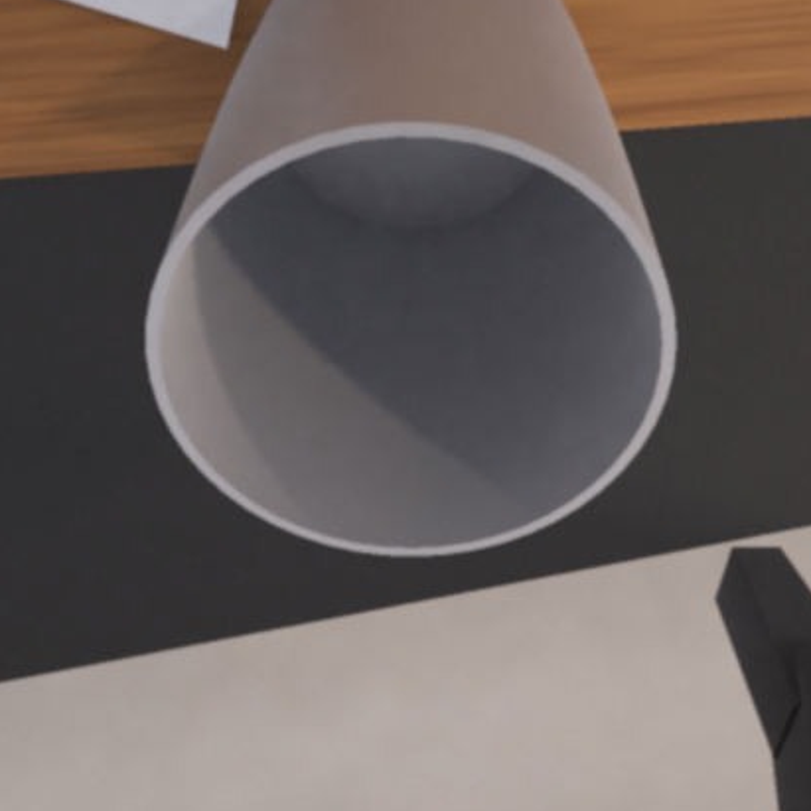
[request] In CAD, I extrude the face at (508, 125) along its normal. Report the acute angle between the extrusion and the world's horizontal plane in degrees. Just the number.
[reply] 0
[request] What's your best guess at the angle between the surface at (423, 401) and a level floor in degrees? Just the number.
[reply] 89
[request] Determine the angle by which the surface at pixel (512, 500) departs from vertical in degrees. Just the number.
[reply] 0
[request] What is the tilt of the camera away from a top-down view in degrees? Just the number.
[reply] 38
